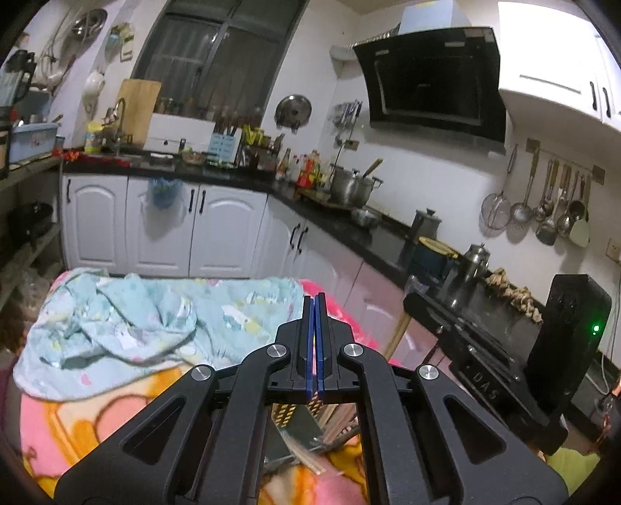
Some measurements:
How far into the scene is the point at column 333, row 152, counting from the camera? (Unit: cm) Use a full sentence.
The point at column 333, row 152 has a depth from the camera of 178.2 cm.
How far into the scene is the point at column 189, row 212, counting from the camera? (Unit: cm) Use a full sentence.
The point at column 189, row 212 has a depth from the camera of 118.8 cm.
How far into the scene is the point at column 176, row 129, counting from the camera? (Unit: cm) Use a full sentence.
The point at column 176, row 129 has a depth from the camera of 137.6 cm.
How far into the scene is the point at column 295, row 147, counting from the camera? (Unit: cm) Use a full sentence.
The point at column 295, row 147 has a depth from the camera of 188.3 cm.
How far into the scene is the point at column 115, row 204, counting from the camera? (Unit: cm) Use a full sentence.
The point at column 115, row 204 has a depth from the camera of 93.5 cm.
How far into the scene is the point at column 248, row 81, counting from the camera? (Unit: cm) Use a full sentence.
The point at column 248, row 81 has a depth from the camera of 154.9 cm.
